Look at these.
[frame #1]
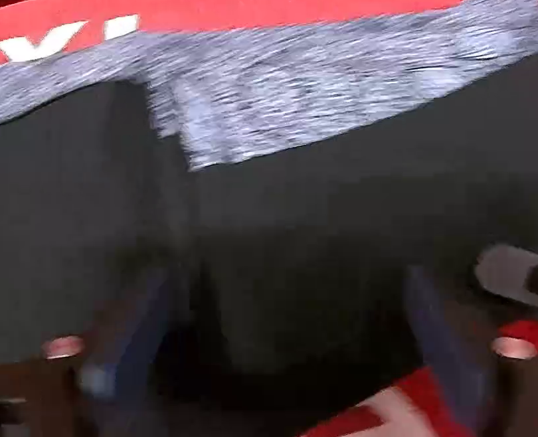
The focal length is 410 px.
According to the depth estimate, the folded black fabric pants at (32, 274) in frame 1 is 168 millimeters from the camera.
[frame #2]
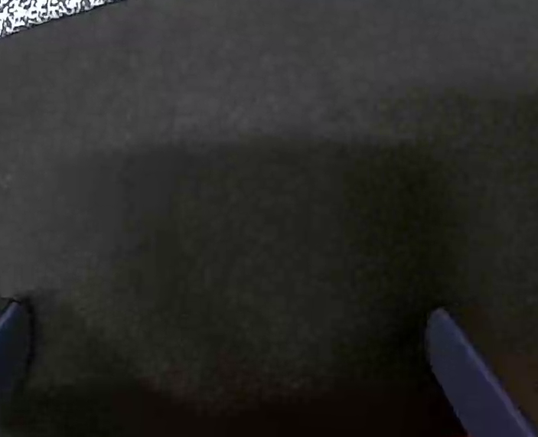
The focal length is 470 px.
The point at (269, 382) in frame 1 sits 160 millimeters from the camera.
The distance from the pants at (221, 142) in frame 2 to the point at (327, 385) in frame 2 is 65 millimeters.
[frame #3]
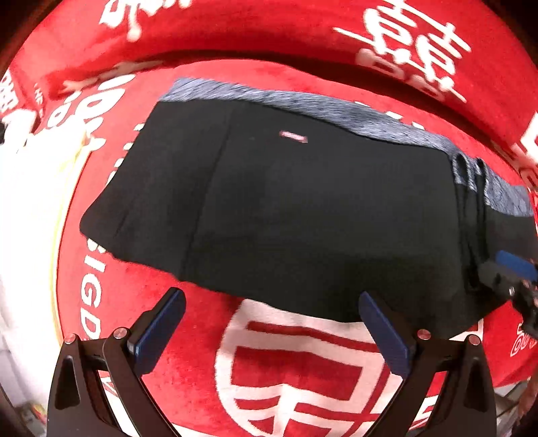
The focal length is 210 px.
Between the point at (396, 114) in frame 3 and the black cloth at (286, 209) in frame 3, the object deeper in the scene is the point at (396, 114) in frame 3.
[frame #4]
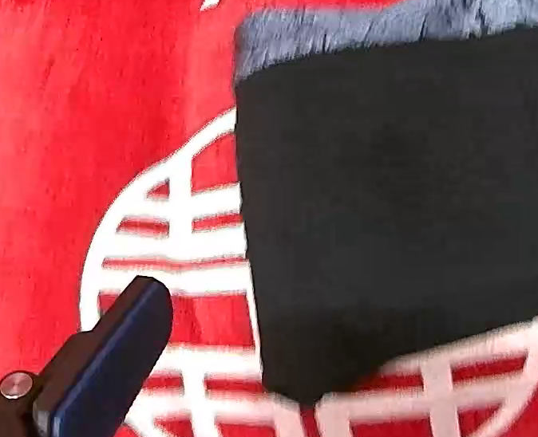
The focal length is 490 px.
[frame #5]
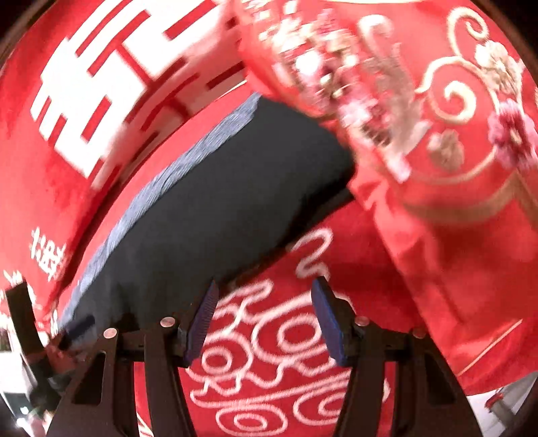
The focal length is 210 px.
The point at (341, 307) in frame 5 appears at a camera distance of 86 millimeters.
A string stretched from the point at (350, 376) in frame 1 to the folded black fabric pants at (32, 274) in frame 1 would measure 146 millimeters.
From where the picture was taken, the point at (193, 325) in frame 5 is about 75 millimeters away.
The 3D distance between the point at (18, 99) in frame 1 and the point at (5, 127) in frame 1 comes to 16 millimeters.
